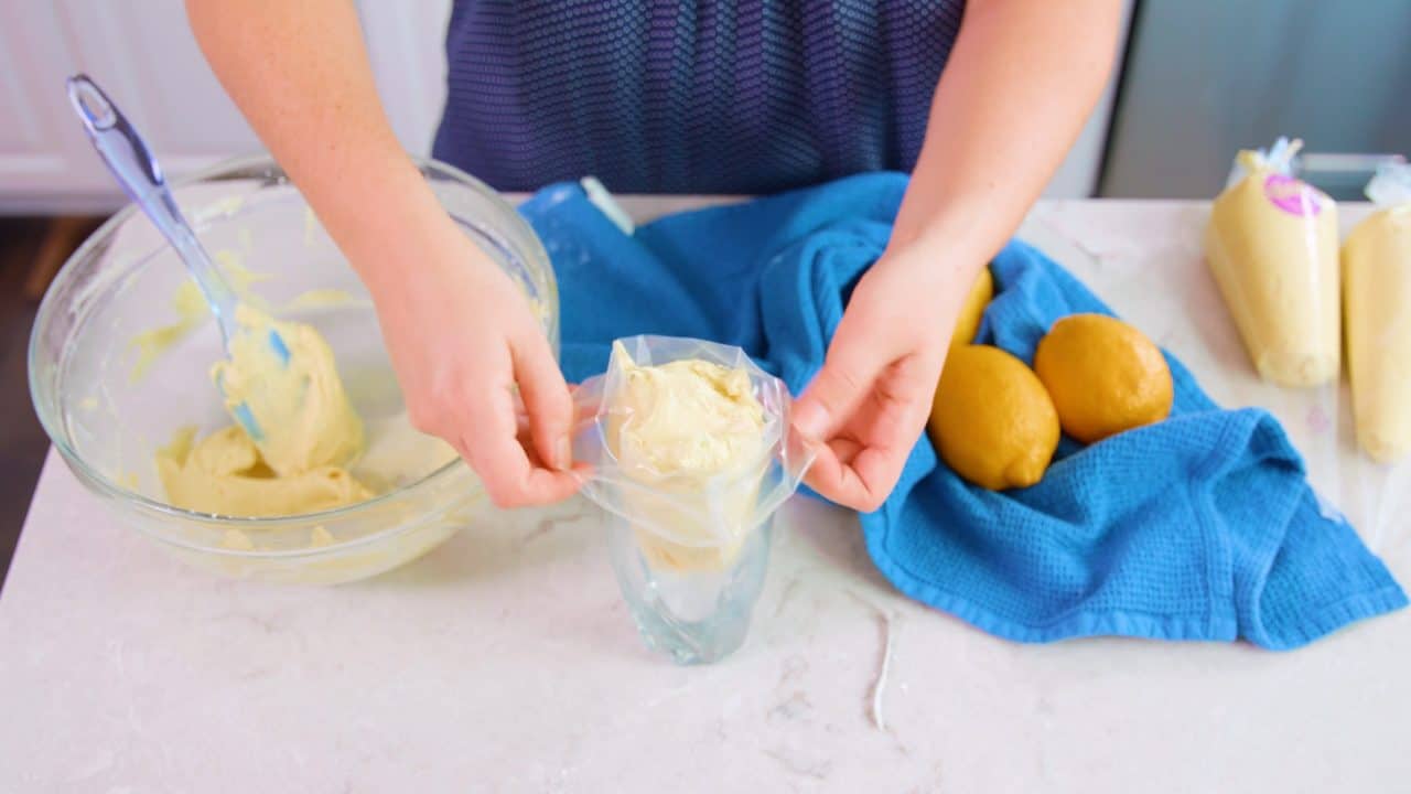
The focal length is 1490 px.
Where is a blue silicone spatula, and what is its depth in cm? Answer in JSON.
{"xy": [161, 214], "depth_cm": 75.5}
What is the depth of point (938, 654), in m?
0.712
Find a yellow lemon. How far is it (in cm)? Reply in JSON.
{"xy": [992, 418], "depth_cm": 73.9}
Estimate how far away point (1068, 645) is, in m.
0.714
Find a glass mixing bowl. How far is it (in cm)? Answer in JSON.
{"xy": [170, 355], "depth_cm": 84.0}
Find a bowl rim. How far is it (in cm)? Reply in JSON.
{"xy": [216, 518], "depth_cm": 66.8}
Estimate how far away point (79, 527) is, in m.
0.770
